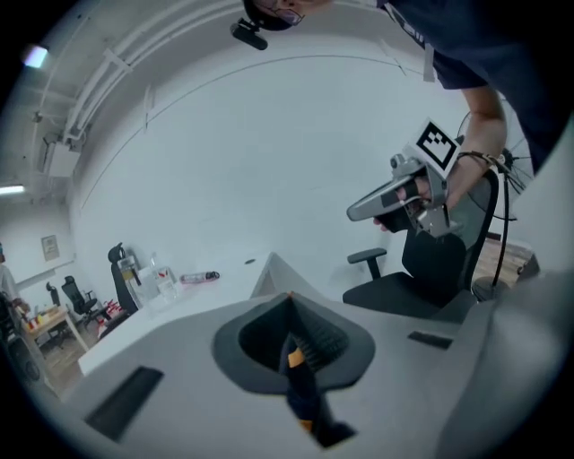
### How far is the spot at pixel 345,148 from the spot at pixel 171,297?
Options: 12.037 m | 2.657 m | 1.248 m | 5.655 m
1.248 m

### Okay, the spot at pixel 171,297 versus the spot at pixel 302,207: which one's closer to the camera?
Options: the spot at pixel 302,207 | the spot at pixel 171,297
the spot at pixel 171,297

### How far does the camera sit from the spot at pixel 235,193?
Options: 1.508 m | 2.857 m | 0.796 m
0.796 m

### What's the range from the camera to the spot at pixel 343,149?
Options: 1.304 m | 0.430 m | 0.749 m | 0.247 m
0.749 m

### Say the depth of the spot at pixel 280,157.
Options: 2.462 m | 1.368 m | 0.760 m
0.760 m

